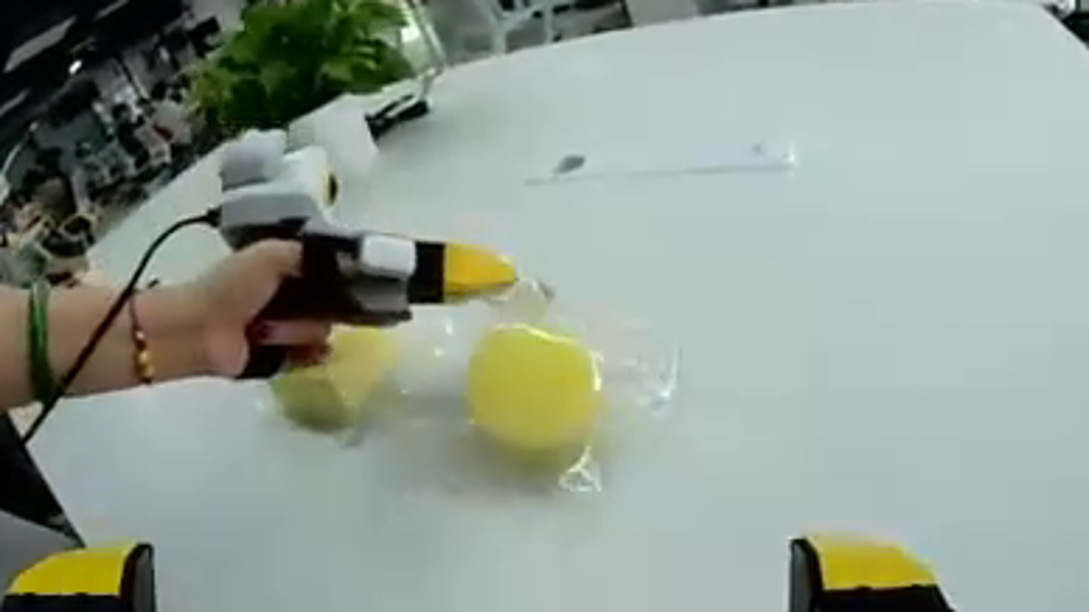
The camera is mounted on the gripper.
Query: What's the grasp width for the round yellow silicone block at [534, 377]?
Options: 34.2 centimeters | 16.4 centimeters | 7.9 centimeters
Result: 7.9 centimeters
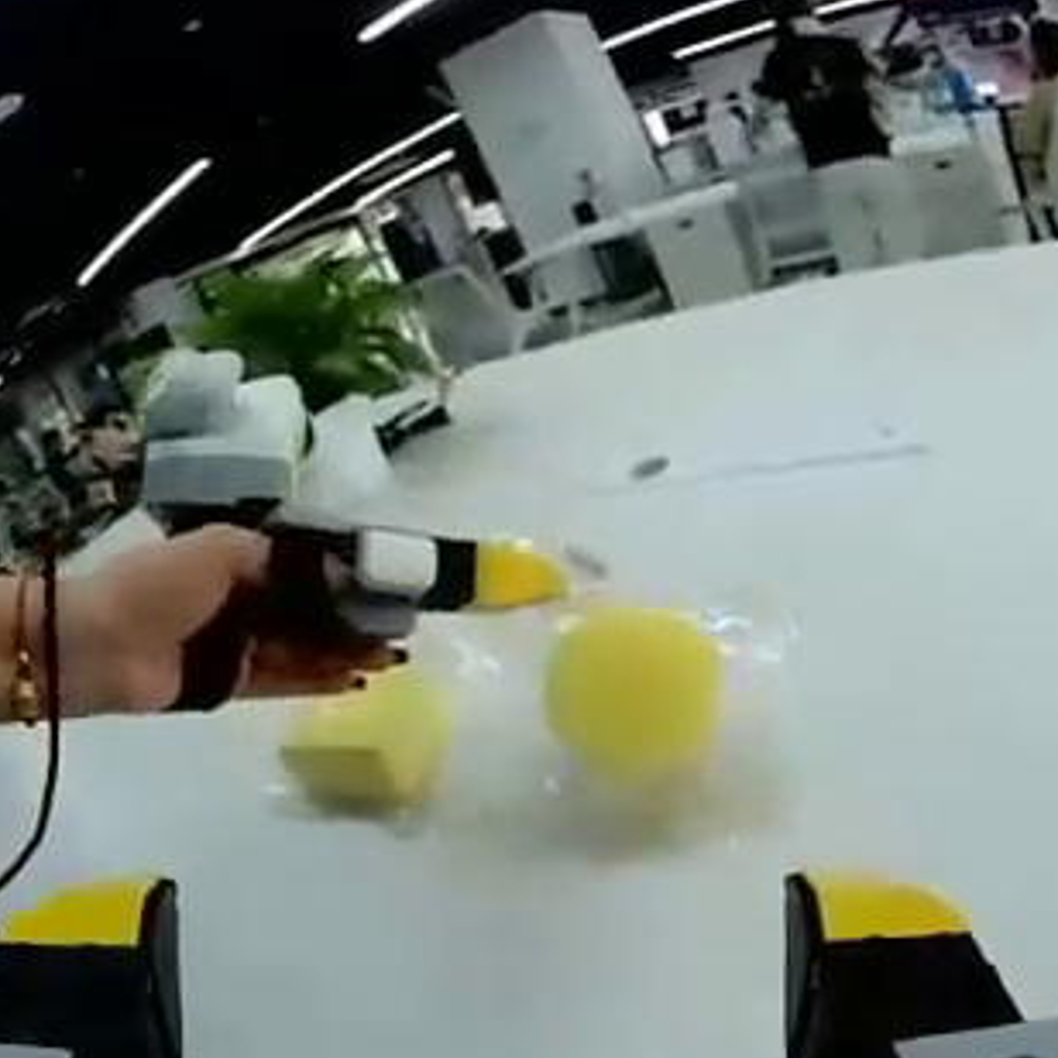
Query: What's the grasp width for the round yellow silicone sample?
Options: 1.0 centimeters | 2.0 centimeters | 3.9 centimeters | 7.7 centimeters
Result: 7.7 centimeters
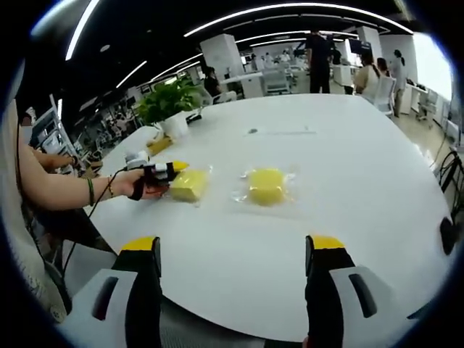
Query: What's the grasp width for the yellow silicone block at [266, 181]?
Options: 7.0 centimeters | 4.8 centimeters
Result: 7.0 centimeters
